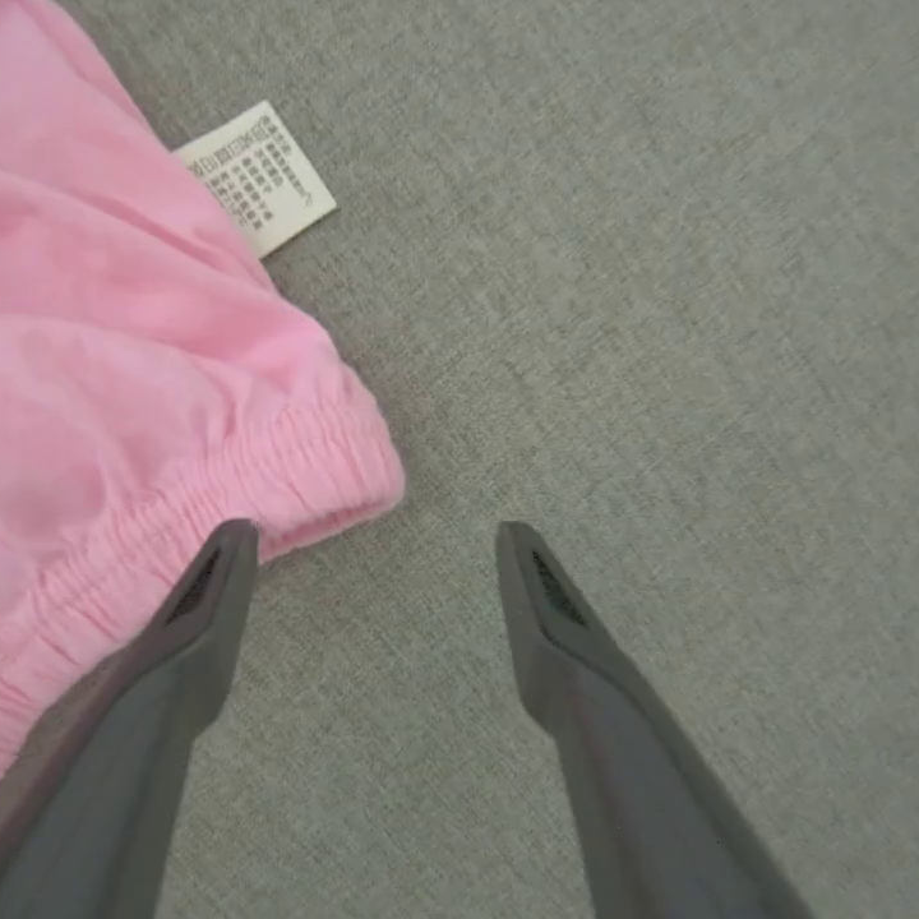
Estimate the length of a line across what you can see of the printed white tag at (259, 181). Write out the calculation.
Actual size ≈ 2.7 cm
Opposite edges: (221, 125), (296, 235)
Size in the image = sqrt((296 - 221)^2 + (235 - 125)^2) = 133 px
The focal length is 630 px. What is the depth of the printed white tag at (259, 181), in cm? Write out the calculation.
Distance from the camera = focal length * actual size / size in the image = 630 * 2.7 / 133 = 12.8 cm
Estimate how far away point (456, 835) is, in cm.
14.6
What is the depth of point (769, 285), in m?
0.15
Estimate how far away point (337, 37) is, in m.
0.14
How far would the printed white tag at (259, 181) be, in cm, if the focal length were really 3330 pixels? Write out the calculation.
Distance from the camera = focal length * actual size / size in the image = 3330 * 2.7 / 133 = 67.6 cm
